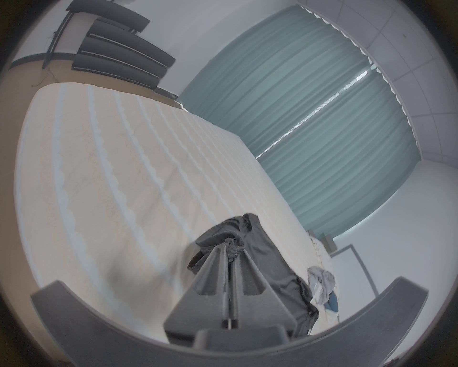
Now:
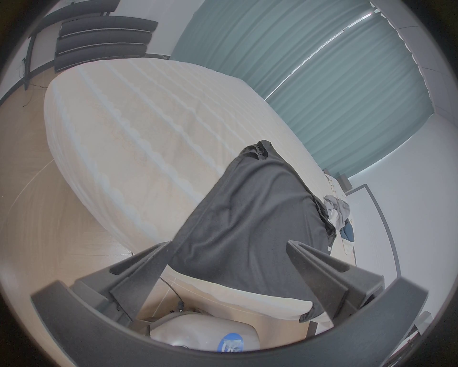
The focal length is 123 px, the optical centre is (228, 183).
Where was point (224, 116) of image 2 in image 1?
[203, 189]
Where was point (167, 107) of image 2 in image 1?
[126, 175]
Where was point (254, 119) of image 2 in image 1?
[241, 187]
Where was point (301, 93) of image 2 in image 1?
[293, 155]
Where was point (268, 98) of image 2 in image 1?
[261, 156]
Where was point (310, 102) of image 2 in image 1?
[301, 164]
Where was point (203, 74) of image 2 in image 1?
[197, 127]
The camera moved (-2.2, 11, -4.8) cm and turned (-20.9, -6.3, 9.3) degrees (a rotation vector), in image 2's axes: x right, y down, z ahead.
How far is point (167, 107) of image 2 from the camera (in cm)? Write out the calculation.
Match in image 1: (126, 175)
Lens distortion: too large to triangulate
Depth ~ 21.8 cm
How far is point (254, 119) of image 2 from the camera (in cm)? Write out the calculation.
Match in image 1: (241, 187)
Lens distortion: too large to triangulate
Depth ~ 49.5 cm
